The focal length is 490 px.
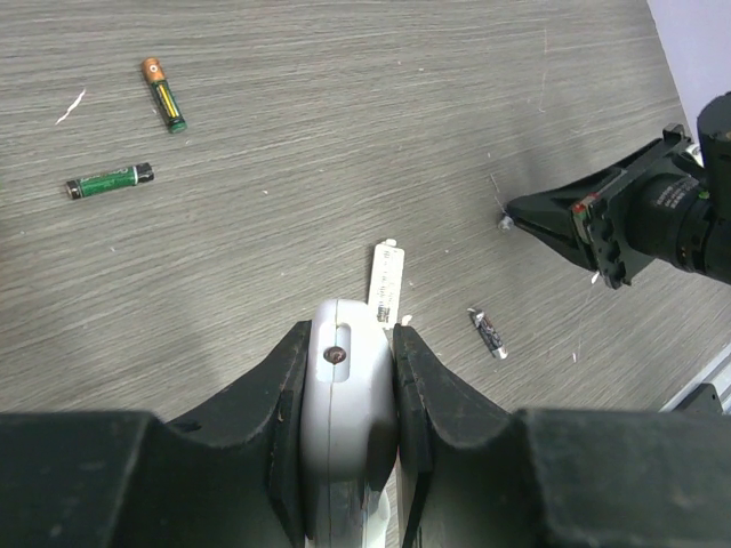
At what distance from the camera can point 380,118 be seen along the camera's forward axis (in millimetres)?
371

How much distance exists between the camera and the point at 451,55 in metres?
0.421

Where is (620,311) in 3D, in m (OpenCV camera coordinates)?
(0.252, 0.037, 0.488)

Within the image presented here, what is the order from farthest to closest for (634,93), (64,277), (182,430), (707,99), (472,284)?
(707,99) > (634,93) > (472,284) > (64,277) > (182,430)

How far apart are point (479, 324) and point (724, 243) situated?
0.167 metres

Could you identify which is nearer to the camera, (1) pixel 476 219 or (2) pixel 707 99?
(1) pixel 476 219

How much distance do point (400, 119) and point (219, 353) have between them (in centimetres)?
22.1

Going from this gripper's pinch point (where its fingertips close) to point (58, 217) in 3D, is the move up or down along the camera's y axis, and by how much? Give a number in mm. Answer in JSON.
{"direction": "up", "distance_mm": 48}

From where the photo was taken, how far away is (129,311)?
0.261 m

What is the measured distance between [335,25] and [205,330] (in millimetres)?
241

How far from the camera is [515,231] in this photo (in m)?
0.427

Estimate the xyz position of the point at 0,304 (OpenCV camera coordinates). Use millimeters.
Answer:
(-175, 15, 233)

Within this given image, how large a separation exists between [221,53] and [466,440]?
0.314m

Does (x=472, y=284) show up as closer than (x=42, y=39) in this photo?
No

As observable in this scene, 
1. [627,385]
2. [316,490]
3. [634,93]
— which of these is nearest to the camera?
[316,490]

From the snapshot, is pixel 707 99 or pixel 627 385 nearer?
pixel 627 385

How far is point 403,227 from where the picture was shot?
1.199 feet

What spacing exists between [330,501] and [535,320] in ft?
1.179

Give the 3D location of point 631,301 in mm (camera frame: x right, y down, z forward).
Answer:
(269, 28, 499)

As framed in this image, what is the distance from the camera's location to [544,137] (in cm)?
46.9

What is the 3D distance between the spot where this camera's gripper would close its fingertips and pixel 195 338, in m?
0.158

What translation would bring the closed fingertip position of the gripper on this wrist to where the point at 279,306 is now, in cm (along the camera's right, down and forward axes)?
(-4.9, 0.1, 15.7)

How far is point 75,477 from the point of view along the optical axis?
1.26 inches

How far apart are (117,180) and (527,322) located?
32.4 cm

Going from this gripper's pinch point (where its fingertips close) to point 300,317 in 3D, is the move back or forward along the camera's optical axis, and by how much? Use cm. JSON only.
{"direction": "forward", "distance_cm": 16.3}

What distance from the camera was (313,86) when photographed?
0.344 meters

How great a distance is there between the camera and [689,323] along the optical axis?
551 mm
